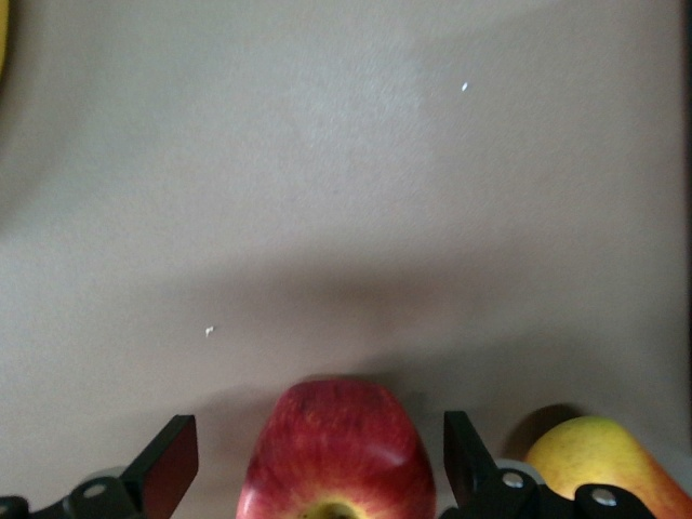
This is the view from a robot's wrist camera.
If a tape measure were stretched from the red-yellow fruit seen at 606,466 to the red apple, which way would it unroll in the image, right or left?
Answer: left
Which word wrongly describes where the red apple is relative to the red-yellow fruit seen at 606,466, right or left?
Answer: right
